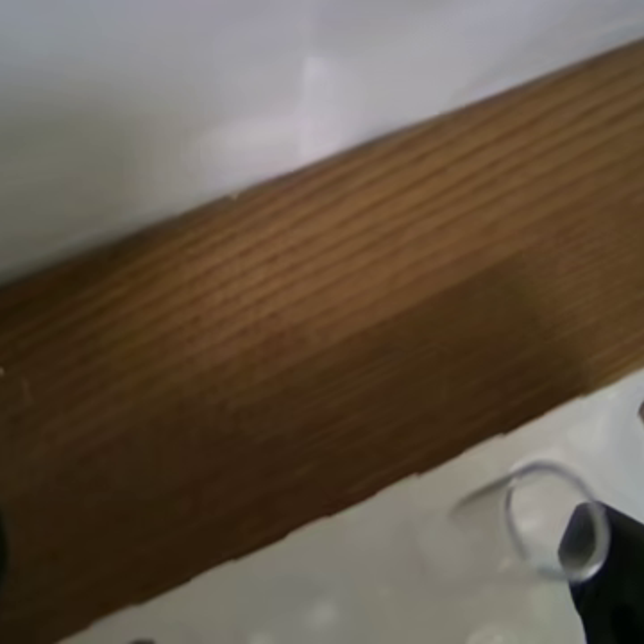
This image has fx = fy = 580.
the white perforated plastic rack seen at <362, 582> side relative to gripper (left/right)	right
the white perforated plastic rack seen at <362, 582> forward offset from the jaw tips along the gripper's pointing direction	1 cm
